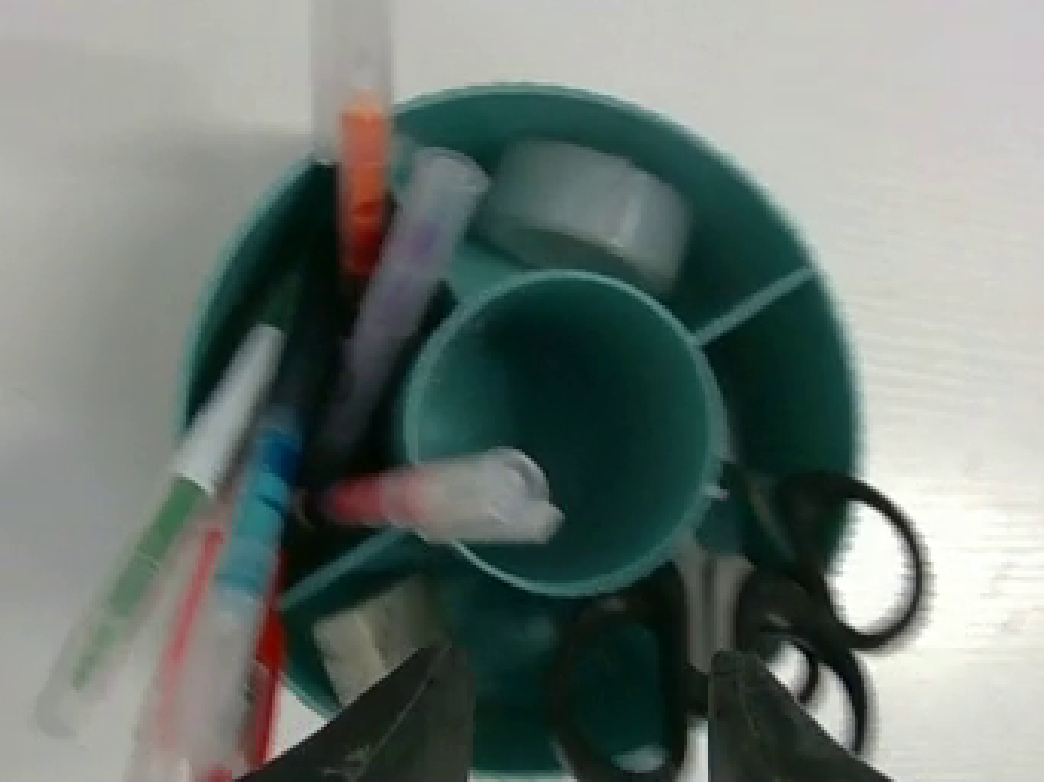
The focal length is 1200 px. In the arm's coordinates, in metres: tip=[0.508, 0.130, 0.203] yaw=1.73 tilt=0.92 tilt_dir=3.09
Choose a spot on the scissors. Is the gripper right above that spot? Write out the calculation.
Scissors: pixel (706, 603)
Going straight down, the gripper lands at: (442, 609)
Error right in the image ≈ 0.050 m
Error up in the image ≈ 0.003 m
Image right, in the arm's axes = (cos(yaw), sin(yaw)) = (cos(1.73), sin(1.73)) = (-0.159, 0.987)
Image up, in the arm's axes = (-sin(yaw), cos(yaw)) = (-0.987, -0.159)
Move = error right × image right + error up × image up = 0.050 × (-0.159, 0.987) + 0.003 × (-0.987, -0.159) = (-0.011, 0.049) m
Goal = tip + move = (0.508, 0.130) + (-0.011, 0.049) = (0.497, 0.179) m
Distance to move = √((-0.011)² + 0.049²) = 0.050 m
Lined up (within 0.02 m)? 0.050 ≥ 0.02, so no
